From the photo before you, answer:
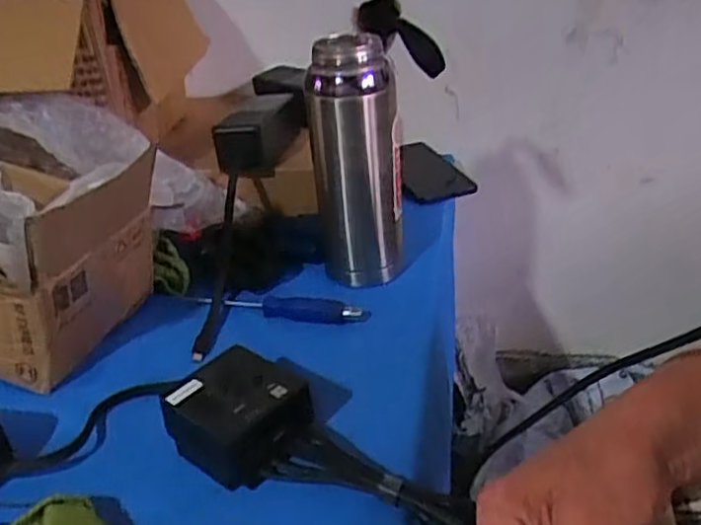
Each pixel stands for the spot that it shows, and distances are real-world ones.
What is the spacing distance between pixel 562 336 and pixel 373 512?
0.64 m

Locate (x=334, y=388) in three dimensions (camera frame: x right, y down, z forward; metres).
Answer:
(-0.012, 0.091, 0.494)

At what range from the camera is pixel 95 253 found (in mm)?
550

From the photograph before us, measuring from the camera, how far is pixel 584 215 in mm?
913

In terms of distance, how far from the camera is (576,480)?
0.997 feet

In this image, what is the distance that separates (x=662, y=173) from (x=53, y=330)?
75.8 centimetres

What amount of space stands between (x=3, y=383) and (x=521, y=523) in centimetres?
43.7

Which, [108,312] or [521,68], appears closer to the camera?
[108,312]

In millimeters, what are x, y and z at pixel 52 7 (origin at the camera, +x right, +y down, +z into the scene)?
(-271, -232, 621)

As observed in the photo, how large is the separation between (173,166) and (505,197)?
16.27 inches

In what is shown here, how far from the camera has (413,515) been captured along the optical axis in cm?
41.8

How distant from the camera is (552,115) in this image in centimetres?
89.0

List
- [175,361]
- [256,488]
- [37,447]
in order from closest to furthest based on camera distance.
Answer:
[256,488] → [37,447] → [175,361]

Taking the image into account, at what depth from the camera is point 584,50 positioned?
84.3 cm

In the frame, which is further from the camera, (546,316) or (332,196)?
(546,316)

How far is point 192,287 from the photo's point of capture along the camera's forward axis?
659 mm

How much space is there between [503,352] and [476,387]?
7.7 cm

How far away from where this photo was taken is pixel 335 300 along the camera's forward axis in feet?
2.00

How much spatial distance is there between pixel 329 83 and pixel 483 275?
42.5 cm

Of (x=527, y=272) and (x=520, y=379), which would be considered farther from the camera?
(x=520, y=379)

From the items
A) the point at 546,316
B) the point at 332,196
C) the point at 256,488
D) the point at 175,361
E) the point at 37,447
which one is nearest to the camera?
the point at 256,488

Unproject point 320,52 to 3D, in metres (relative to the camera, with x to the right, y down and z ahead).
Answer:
(-0.025, -0.172, 0.561)

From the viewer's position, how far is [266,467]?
44.9 cm
